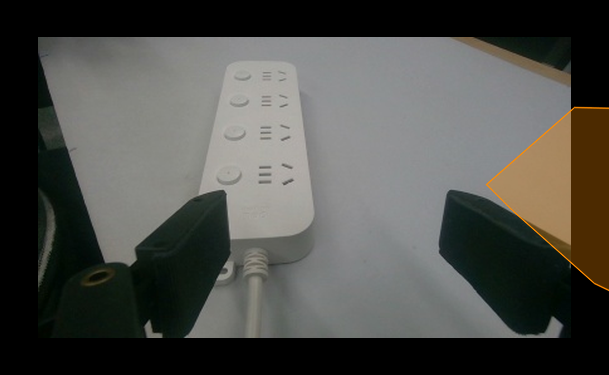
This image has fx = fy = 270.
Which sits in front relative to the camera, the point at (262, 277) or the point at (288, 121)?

The point at (262, 277), I think.

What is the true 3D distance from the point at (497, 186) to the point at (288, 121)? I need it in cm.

approx 18.0 centimetres

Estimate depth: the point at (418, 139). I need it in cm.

Somewhere near 26.0 centimetres.

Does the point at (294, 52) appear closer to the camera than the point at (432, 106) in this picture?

no

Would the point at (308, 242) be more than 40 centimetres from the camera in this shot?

no

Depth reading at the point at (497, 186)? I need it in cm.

Approximately 22.5 centimetres.

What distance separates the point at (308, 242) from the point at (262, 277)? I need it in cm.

Around 3.5 centimetres.

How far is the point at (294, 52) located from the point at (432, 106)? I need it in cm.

About 19.2 centimetres.

